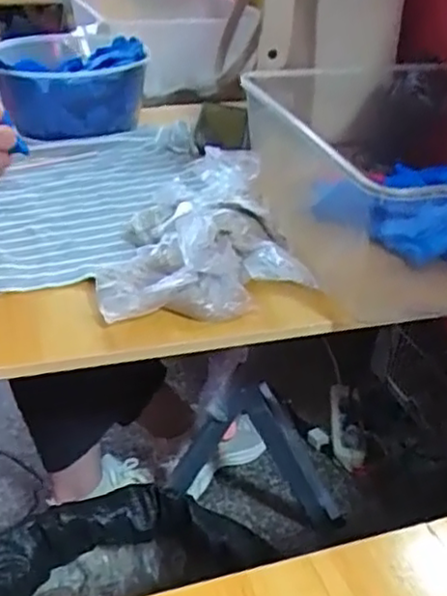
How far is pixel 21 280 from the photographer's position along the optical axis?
0.65 meters

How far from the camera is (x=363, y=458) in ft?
4.13

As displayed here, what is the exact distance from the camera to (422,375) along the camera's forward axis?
1.34 metres

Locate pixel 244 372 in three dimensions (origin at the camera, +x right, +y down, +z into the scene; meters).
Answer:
(0.027, 0.094, 0.843)

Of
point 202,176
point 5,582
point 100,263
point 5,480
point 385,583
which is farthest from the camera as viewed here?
point 5,480

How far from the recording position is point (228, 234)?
26.11 inches

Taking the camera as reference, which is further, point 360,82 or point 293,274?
point 360,82

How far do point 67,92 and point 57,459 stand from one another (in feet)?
1.75

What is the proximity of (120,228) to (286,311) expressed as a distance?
228mm

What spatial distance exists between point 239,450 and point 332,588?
76.2 centimetres

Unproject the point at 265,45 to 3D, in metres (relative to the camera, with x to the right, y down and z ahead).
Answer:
(0.066, -0.402, 1.105)

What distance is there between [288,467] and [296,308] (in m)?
0.42

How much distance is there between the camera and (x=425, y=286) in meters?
0.70

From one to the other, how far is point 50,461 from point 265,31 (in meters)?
0.73

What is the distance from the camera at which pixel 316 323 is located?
63.1cm

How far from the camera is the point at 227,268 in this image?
639 mm

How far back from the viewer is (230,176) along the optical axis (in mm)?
782

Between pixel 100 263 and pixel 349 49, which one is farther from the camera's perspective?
pixel 349 49

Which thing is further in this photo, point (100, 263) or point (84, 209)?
point (84, 209)

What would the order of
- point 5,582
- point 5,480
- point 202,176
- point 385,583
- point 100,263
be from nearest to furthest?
point 385,583 → point 5,582 → point 100,263 → point 202,176 → point 5,480

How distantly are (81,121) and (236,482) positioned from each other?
2.126 feet

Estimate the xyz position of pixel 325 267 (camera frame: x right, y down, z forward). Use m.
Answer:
(0.108, -0.032, 0.717)

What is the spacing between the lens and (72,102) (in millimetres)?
1013
